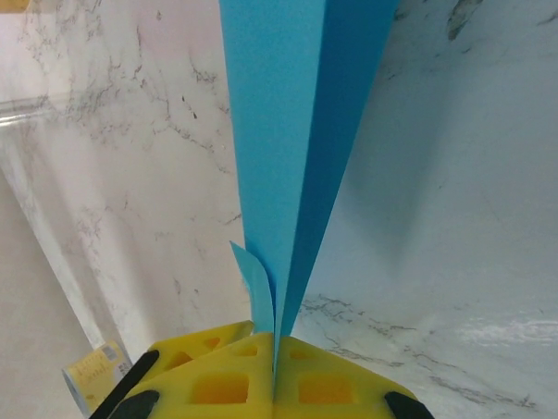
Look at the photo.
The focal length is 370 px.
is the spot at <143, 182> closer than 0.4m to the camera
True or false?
true

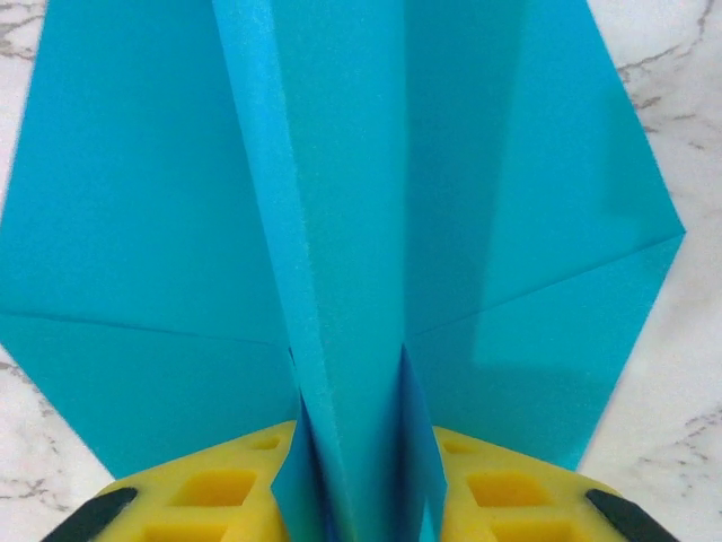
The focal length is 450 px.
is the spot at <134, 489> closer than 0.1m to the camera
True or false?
true

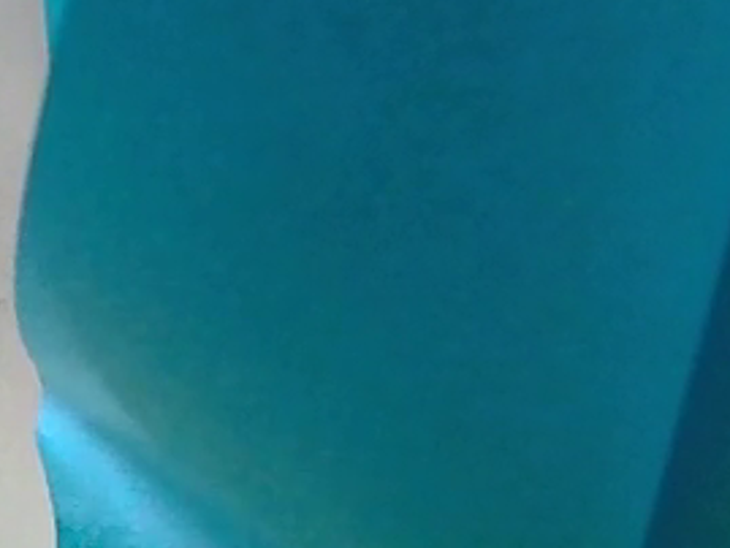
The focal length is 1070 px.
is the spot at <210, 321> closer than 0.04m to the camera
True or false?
false

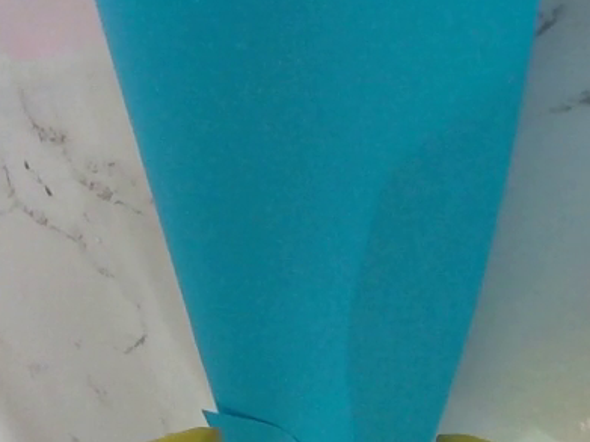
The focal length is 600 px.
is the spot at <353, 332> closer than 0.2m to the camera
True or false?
true

